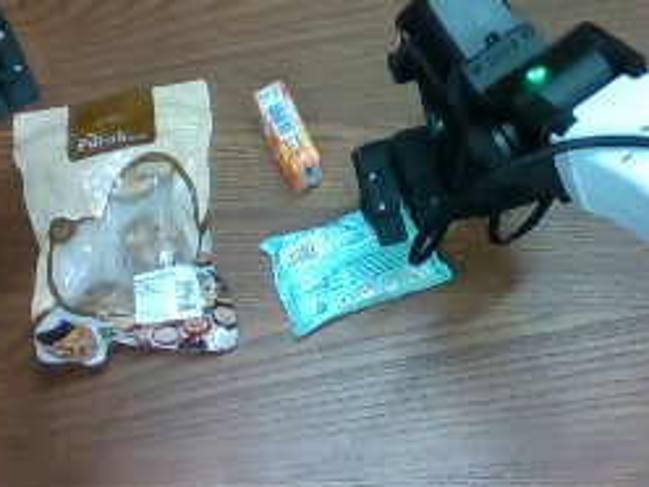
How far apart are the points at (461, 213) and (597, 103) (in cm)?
20.1
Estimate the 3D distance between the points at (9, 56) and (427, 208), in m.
0.270
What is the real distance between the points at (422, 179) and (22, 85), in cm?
25.1
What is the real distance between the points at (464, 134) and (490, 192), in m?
0.039
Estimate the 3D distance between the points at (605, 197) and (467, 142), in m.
0.160
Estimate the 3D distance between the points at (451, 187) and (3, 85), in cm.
27.8
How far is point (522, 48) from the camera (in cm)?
66.4
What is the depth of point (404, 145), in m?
0.764
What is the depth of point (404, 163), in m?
0.761
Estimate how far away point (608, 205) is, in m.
0.586
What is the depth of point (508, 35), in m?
0.664
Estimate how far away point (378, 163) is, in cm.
77.8
